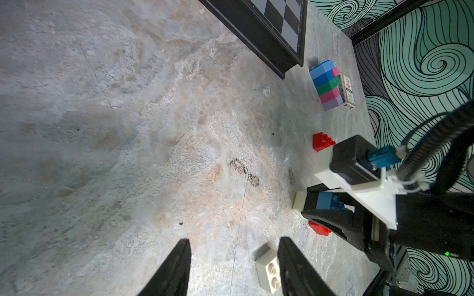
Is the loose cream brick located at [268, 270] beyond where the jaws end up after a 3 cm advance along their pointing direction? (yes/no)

Yes

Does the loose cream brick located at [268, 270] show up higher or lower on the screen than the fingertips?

Lower

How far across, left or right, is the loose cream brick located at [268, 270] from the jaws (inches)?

Right 1.6 in

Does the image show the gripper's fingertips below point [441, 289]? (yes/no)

No

